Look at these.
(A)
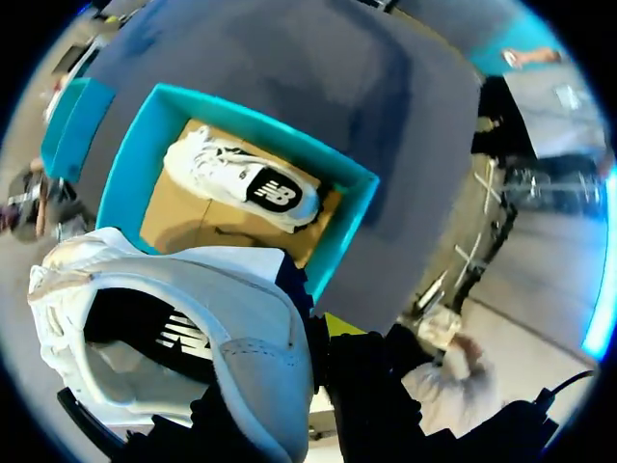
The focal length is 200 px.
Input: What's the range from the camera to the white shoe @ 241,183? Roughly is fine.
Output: 240 mm
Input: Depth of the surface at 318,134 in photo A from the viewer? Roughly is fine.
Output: 346 mm
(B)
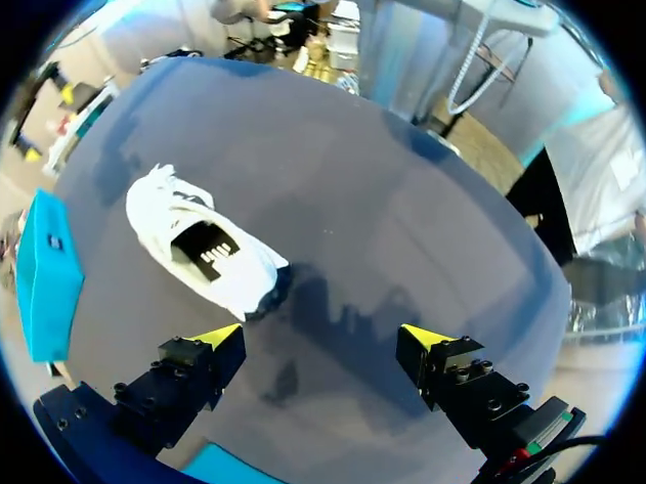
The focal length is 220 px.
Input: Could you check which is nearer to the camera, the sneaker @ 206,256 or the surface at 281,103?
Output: The sneaker @ 206,256
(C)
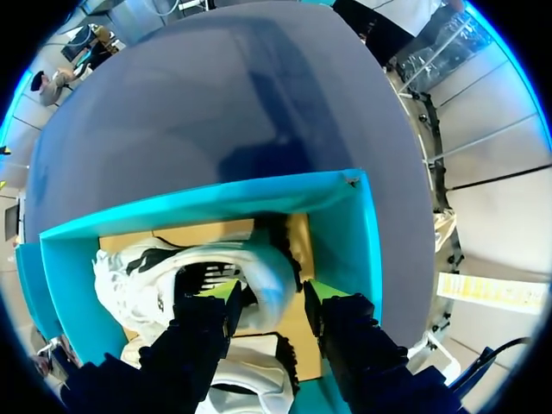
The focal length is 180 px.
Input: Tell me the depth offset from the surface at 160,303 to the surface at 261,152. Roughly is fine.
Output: 122 mm
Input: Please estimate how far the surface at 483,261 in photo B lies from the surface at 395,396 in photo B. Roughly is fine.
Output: 246 mm
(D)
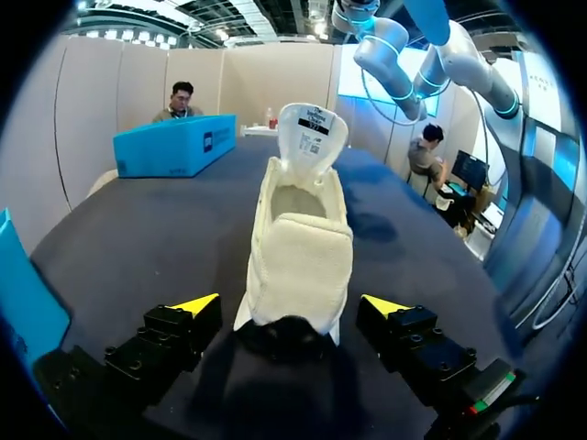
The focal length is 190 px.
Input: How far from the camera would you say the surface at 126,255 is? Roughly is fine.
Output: 194 mm
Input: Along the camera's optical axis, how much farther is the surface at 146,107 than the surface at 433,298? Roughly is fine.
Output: 1303 mm
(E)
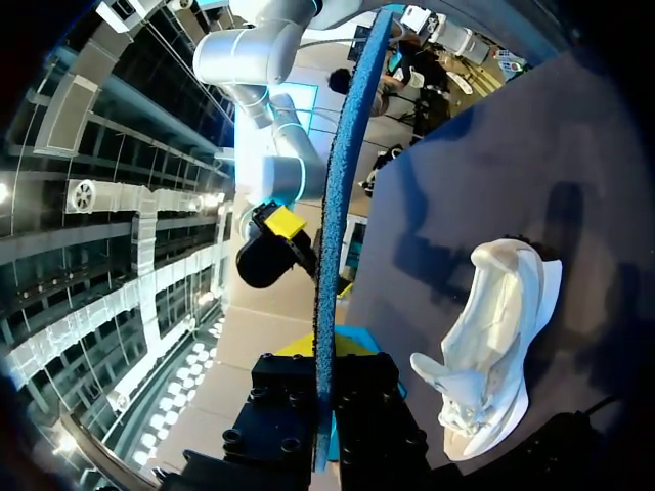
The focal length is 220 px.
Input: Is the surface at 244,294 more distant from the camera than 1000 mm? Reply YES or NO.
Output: YES
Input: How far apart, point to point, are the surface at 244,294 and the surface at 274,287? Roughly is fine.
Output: 402 mm
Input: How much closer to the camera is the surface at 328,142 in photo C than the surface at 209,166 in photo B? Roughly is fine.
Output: 66 mm
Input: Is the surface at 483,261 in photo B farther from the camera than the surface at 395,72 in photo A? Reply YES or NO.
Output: NO
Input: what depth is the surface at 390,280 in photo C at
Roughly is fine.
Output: 224 mm
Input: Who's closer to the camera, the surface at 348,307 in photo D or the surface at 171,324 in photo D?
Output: The surface at 171,324 in photo D
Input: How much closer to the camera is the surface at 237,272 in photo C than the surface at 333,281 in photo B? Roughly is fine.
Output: 92 mm
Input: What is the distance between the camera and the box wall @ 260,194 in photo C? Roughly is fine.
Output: 88 mm
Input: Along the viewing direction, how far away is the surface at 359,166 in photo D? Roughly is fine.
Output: 658 mm
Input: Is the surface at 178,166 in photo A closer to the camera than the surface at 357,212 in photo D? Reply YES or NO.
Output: YES
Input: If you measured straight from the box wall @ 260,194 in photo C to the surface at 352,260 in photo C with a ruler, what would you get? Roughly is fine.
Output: 71 mm
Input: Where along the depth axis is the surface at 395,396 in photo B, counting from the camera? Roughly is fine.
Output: 222 mm
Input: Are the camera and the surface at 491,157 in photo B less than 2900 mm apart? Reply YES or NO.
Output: YES
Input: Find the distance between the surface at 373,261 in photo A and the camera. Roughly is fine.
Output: 377 mm
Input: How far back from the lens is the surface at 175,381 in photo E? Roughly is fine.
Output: 4295 mm
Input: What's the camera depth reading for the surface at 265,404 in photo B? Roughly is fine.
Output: 213 mm
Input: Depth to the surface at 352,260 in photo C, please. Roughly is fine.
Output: 106 mm
